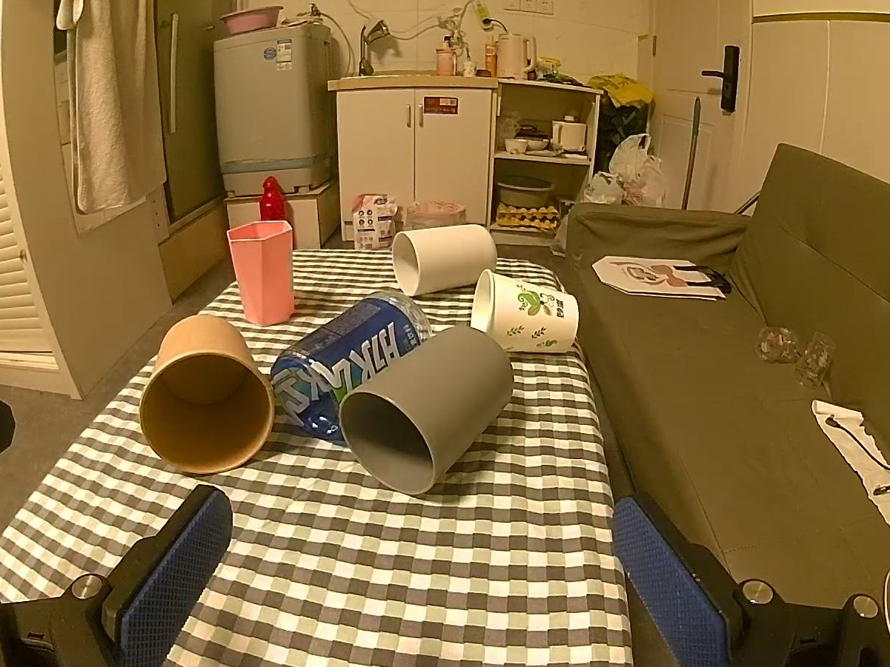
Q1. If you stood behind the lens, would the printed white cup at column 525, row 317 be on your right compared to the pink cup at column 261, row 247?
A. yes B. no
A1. A. yes

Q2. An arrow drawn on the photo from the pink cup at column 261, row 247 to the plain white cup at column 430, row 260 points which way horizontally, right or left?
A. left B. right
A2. B. right

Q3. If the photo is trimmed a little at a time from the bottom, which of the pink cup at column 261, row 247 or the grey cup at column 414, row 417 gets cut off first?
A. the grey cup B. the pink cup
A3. A. the grey cup

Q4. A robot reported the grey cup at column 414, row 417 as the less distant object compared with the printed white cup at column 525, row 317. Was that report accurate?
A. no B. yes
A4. B. yes

